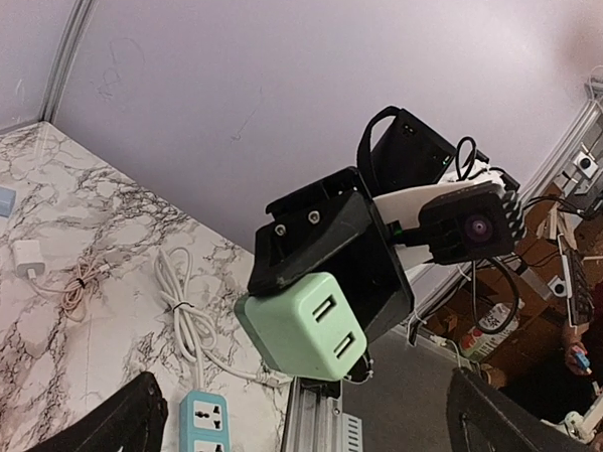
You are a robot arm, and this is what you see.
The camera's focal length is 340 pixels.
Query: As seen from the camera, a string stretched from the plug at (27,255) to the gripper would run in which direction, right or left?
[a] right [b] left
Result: a
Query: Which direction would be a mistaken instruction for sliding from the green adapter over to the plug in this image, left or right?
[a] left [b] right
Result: b
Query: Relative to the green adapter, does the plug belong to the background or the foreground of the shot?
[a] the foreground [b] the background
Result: b
